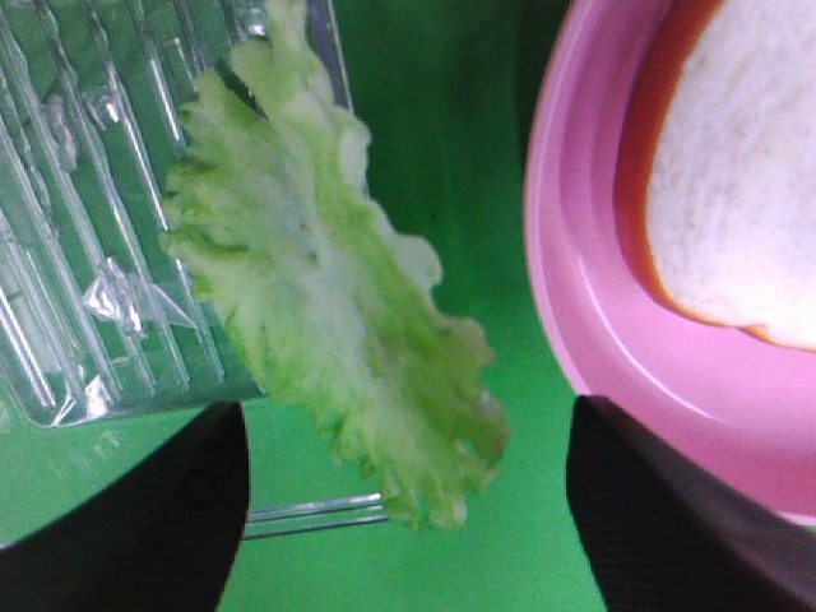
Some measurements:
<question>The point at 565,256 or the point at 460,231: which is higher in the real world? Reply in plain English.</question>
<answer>Of the point at 565,256 and the point at 460,231, the point at 565,256 is higher.</answer>
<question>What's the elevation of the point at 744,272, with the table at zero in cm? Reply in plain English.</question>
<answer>Measured up from the table, the point at 744,272 is at 2.4 centimeters.</answer>
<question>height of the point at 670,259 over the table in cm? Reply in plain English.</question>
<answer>Relative to the table, the height of the point at 670,259 is 2.3 centimeters.</answer>
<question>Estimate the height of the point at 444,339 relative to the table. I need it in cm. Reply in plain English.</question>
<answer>Relative to the table, the height of the point at 444,339 is 8.4 centimeters.</answer>
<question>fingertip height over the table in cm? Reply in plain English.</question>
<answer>To bring its tips level with the table, the hand must descend 7.0 centimeters.</answer>
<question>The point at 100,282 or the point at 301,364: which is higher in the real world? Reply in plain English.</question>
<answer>The one that's higher is the point at 301,364.</answer>
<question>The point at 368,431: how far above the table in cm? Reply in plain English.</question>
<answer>The point at 368,431 is 4.2 centimeters above the table.</answer>
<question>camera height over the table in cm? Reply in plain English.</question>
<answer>The camera is 16.6 centimeters above the table.</answer>
